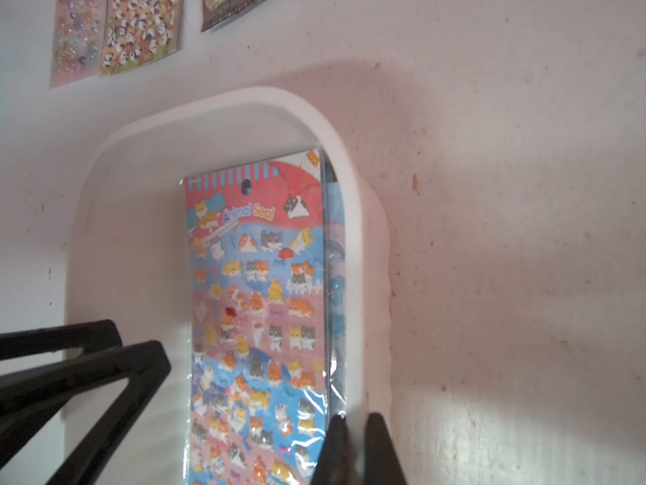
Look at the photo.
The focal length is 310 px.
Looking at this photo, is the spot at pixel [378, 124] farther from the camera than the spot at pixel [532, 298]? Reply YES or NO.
YES.
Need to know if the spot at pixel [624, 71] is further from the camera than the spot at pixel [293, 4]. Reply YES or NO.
NO.
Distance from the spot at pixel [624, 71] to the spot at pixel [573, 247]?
About 6.6cm.
